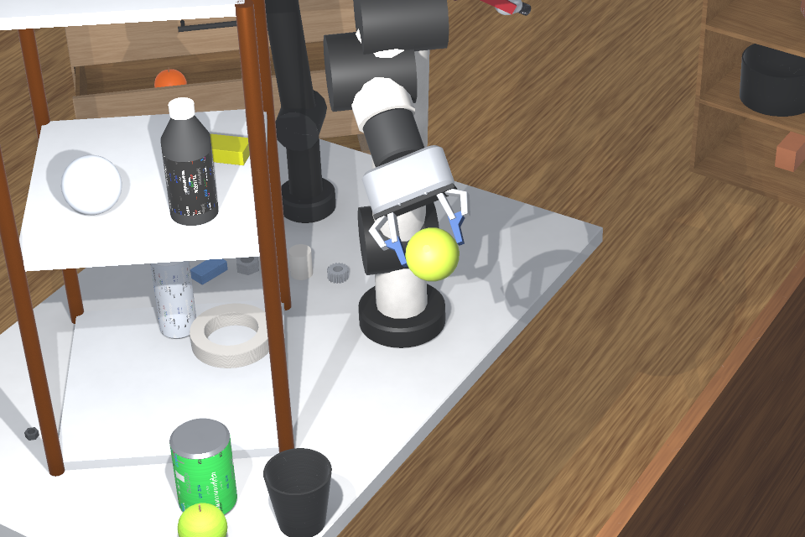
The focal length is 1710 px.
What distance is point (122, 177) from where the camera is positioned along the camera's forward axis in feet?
7.090

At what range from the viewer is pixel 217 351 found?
2343mm

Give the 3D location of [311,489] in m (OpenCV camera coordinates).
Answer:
(-0.113, 0.275, 2.130)

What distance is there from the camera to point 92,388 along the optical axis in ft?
7.632

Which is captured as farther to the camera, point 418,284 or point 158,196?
point 418,284

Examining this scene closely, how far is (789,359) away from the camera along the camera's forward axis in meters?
2.310

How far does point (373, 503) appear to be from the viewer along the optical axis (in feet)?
9.923

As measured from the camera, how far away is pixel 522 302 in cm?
247.4

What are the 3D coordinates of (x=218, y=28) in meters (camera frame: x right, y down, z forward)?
(-0.361, -0.469, 3.358)

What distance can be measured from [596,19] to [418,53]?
2.465 meters

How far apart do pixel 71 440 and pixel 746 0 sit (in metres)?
2.053

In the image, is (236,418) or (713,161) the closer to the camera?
(236,418)

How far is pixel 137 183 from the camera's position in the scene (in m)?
2.149

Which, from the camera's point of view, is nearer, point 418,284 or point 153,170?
point 153,170

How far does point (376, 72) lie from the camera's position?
6.687 ft

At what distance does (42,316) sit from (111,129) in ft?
1.204

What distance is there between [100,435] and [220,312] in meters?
0.269
